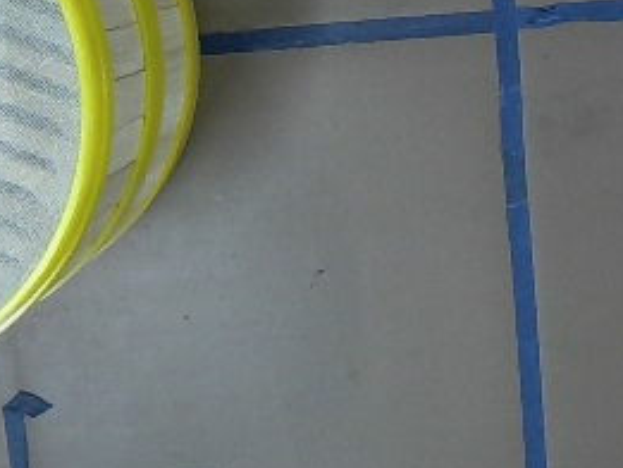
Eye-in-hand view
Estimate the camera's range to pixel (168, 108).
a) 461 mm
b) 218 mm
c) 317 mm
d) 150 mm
a
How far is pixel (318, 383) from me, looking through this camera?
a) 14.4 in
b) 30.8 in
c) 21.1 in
c
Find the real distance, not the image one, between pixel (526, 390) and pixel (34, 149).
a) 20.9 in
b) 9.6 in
b
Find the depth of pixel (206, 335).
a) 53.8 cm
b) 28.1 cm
a
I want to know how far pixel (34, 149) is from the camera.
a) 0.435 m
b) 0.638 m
a
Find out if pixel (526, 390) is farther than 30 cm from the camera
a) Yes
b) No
a
